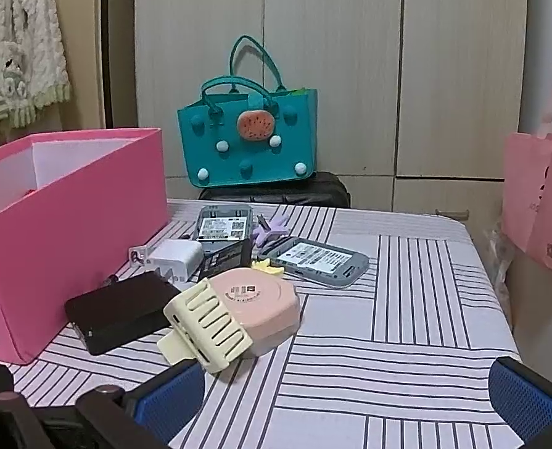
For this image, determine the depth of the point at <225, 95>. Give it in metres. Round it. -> That's 1.14 metres.
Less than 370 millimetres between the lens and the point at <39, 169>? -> No
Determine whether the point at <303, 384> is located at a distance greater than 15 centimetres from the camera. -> Yes
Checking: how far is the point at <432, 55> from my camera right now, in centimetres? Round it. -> It's about 109 centimetres away.
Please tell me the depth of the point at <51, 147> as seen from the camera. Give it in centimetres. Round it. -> About 54 centimetres from the camera.
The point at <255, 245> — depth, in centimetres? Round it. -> It's roughly 47 centimetres from the lens.
